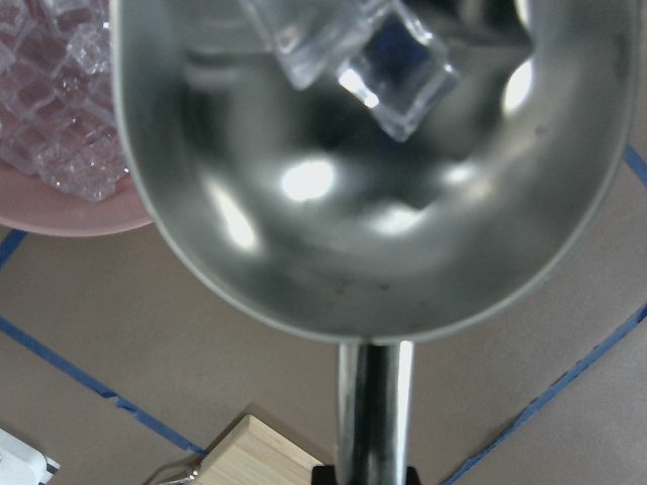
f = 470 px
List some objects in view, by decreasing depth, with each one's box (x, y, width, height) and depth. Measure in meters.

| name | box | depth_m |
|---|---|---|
| wooden block | [196, 415, 124, 70] | 0.369 |
| white plastic object | [0, 429, 59, 56] | 0.362 |
| clear plastic ice cube | [0, 126, 49, 49] | 0.245 |
| pink bowl | [0, 163, 152, 73] | 0.243 |
| clear plastic ice cube | [83, 74, 33, 52] | 0.243 |
| clear plastic ice cube | [0, 102, 22, 38] | 0.239 |
| clear plastic ice cube | [53, 60, 38, 46] | 0.238 |
| clear plastic ice cube | [15, 77, 40, 36] | 0.237 |
| clear plastic ice cube | [67, 23, 44, 52] | 0.229 |
| clear plastic ice cube | [14, 23, 52, 52] | 0.228 |
| clear plastic ice cube | [0, 43, 16, 32] | 0.228 |
| clear plastic ice cube | [337, 2, 120, 139] | 0.114 |
| clear plastic ice cube | [242, 0, 129, 90] | 0.113 |

